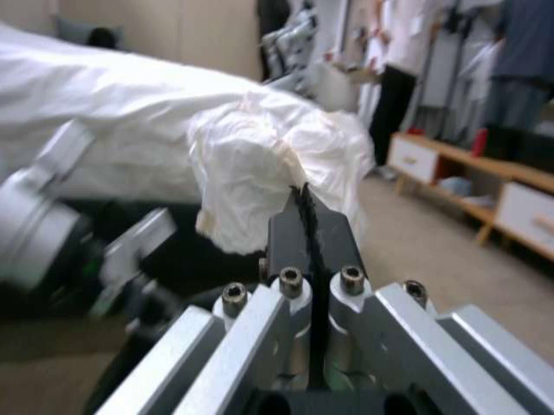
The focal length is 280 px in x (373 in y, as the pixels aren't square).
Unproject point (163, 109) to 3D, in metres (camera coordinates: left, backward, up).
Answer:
(0.257, -0.622, 0.163)

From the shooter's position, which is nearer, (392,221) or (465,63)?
(392,221)

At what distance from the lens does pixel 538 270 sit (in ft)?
5.021

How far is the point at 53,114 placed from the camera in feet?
1.806

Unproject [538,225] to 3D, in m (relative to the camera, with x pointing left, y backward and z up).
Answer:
(-1.288, -1.393, -0.070)

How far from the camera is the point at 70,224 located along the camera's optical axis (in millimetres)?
274

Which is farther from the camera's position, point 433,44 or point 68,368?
point 433,44

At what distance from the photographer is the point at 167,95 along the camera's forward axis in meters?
0.631

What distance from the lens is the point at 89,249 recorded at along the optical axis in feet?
0.920

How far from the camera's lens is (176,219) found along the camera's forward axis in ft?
2.339

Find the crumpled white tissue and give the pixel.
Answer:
(249, 173)

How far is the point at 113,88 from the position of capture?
602mm

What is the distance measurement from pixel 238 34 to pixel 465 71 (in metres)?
3.102

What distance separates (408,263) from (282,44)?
1967 millimetres

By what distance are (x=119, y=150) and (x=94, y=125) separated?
0.059 metres

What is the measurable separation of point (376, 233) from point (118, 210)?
4.434ft

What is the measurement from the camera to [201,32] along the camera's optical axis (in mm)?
3687

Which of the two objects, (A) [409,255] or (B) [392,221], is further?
(B) [392,221]
